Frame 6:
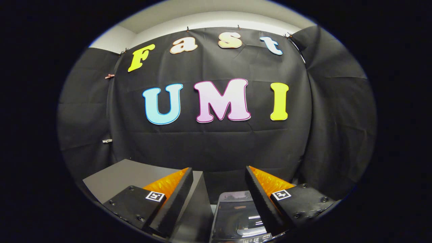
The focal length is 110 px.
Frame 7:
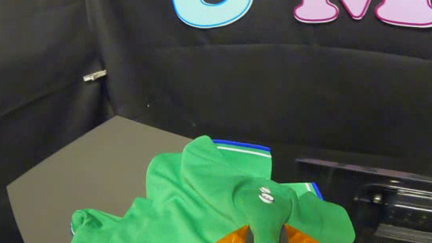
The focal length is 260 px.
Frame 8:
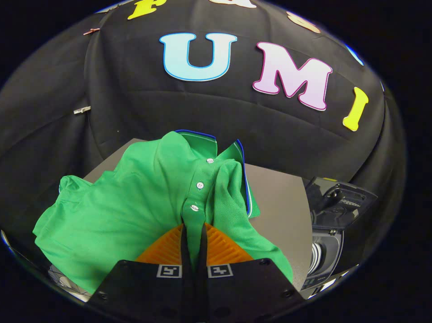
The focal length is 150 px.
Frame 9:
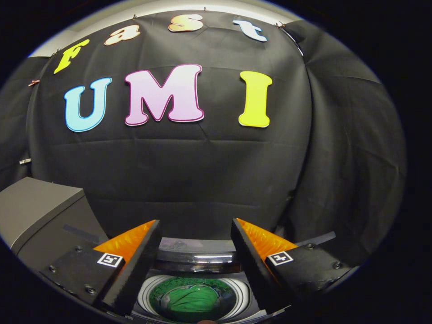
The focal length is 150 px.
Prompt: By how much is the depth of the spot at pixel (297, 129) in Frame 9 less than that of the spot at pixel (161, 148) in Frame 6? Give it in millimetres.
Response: 102 millimetres.

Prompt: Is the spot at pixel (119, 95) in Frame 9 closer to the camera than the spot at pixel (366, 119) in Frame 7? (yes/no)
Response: Yes.

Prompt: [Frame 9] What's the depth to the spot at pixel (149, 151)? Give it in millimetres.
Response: 589 millimetres.

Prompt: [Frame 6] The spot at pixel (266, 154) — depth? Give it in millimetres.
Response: 730 millimetres.

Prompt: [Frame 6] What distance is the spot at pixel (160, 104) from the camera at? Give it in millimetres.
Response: 712 millimetres.

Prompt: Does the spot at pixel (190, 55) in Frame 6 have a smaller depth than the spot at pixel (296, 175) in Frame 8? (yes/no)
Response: Yes.

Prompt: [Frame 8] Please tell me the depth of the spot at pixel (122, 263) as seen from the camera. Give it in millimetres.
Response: 52 millimetres.

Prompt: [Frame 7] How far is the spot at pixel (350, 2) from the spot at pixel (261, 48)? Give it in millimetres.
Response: 308 millimetres.

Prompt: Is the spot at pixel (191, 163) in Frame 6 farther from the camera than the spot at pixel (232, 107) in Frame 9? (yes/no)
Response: Yes.

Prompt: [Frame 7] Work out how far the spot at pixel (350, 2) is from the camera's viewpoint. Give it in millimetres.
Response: 510 millimetres.

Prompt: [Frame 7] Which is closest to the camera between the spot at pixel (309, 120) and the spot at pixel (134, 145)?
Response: The spot at pixel (134, 145).

